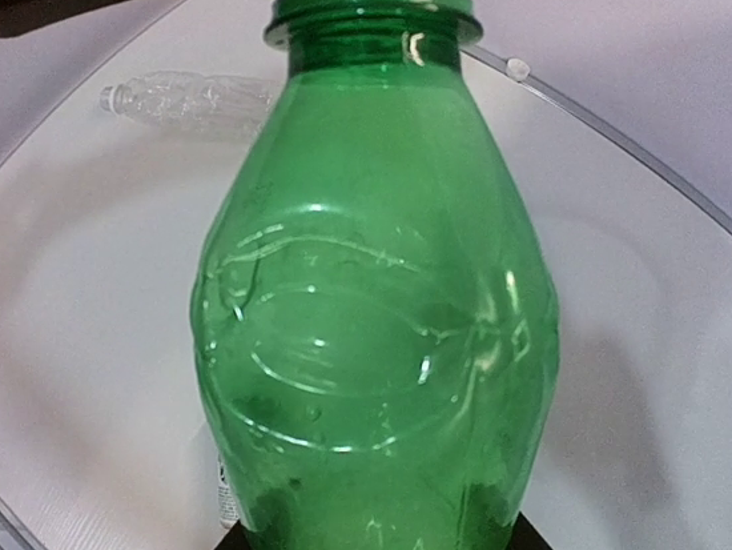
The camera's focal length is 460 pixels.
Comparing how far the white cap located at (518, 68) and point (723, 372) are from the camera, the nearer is point (723, 372).
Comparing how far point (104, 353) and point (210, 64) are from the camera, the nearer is point (104, 353).
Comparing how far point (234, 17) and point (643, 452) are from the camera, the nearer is point (643, 452).
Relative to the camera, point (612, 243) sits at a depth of 0.432 m.
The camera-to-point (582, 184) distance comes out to 0.456 m.
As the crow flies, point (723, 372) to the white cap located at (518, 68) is 0.443 m.
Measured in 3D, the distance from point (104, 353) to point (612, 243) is 0.509 m.
